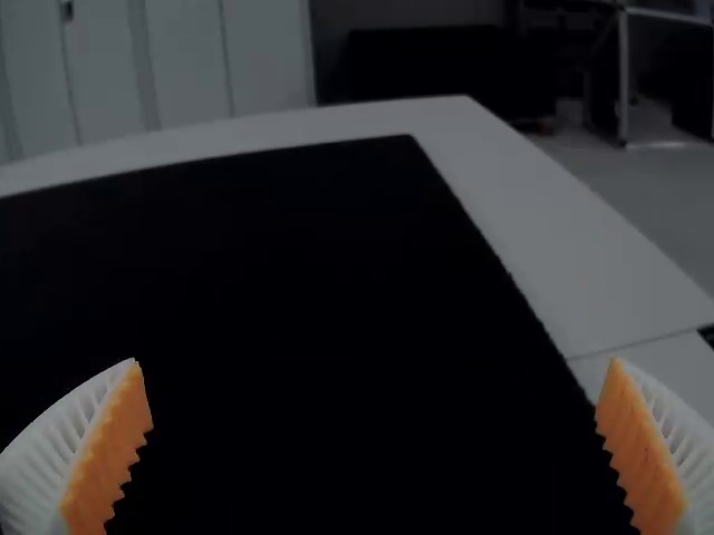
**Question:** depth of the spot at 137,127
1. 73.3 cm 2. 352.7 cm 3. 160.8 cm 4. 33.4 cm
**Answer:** 2

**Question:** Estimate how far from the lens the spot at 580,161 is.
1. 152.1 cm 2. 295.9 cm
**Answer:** 2

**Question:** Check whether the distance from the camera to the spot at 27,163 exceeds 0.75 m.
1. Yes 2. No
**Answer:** 1

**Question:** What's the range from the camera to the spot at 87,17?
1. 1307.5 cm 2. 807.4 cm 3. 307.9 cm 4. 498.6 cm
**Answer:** 3

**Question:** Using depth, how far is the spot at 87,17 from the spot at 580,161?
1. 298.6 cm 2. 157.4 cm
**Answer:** 1

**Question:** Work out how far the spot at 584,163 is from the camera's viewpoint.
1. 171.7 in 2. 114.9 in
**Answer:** 2

